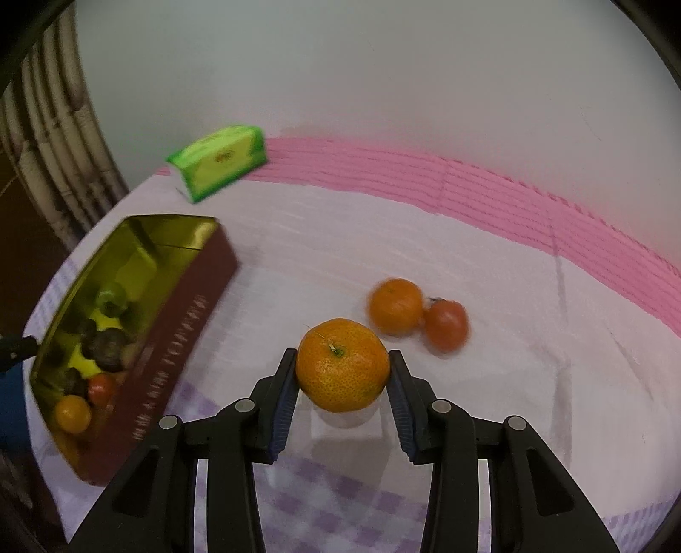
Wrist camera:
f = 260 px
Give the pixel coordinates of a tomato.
(446, 326)
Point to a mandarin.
(343, 365)
